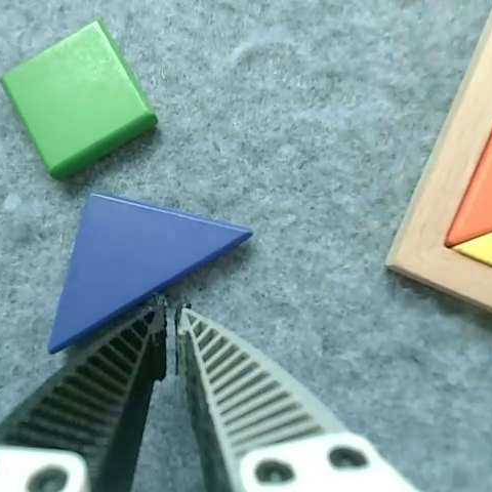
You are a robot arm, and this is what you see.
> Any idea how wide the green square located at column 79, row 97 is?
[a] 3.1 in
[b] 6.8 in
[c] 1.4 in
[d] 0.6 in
[c] 1.4 in
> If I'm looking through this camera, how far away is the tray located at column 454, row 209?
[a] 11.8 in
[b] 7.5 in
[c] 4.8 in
[c] 4.8 in
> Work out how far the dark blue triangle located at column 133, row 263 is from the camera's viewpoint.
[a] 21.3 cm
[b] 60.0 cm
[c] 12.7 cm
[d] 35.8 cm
[c] 12.7 cm
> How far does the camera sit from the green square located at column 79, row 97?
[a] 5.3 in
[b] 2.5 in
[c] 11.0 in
[a] 5.3 in
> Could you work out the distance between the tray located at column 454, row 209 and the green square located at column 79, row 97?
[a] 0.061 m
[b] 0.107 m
[b] 0.107 m
